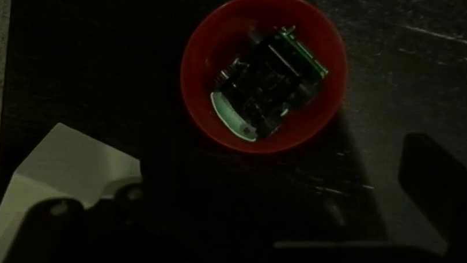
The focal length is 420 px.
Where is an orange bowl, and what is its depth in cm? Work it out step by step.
Location: (202, 55)
Endpoints: (179, 73), (346, 73)
Span in pixels = 346 - 179 = 167 px
Real span ~ 12.0 cm
Depth = focal length * real span / span in pixels = 420 * 12.0 / 167 = 30.2 cm
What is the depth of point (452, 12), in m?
0.329
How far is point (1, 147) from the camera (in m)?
0.377
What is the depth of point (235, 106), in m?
0.325
